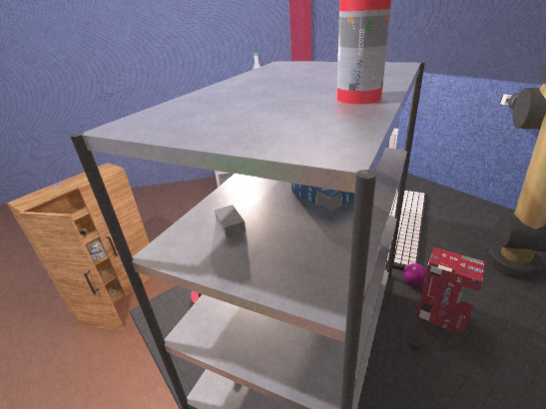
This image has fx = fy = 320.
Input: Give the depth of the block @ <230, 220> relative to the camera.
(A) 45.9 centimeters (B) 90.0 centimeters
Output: (A)
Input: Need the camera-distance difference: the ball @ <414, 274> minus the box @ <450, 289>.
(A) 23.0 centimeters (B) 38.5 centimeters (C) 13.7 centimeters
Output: (C)
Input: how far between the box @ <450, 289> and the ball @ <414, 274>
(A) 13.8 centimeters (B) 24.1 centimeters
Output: (A)
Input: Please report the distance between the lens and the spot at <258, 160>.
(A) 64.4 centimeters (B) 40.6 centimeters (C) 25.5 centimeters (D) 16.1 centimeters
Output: (C)
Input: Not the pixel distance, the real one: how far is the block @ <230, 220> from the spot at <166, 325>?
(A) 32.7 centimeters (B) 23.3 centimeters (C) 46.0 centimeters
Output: (C)
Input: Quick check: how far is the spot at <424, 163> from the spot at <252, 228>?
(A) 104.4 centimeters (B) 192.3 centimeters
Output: (A)
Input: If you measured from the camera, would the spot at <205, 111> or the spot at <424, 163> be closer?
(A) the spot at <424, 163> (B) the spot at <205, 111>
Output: (B)
